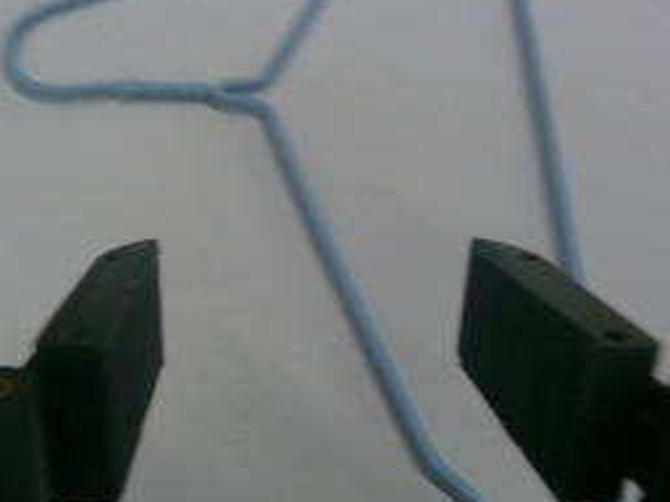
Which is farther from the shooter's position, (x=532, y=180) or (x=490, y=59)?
(x=490, y=59)

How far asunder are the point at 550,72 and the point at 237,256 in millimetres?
142

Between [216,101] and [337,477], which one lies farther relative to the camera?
[216,101]

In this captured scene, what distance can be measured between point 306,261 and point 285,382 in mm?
39

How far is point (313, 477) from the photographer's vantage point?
0.517 ft

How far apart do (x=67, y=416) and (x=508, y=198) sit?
0.561 feet

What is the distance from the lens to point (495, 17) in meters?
0.24

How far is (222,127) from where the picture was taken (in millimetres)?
201

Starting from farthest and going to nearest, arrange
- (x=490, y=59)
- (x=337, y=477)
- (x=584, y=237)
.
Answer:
(x=490, y=59)
(x=584, y=237)
(x=337, y=477)

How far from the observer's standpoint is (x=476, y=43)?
0.767 ft

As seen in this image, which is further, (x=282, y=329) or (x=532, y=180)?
(x=532, y=180)

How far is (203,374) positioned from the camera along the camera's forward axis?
165mm

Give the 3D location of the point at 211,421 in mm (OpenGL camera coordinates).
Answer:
(-35, -49, -159)

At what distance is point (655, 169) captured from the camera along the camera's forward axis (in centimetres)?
21.9

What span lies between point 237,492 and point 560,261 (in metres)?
0.12

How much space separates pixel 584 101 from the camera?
8.98 inches

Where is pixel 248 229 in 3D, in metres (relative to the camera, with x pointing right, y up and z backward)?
(-0.029, 0.007, -0.186)

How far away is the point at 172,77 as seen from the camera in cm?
20.7

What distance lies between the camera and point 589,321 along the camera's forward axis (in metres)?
0.08

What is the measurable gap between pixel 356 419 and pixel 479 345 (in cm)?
7.5

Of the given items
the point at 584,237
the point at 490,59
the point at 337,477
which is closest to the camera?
the point at 337,477

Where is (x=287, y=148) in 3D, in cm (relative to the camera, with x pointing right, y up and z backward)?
(-1.7, 3.6, -20.1)

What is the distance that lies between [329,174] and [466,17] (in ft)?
0.31
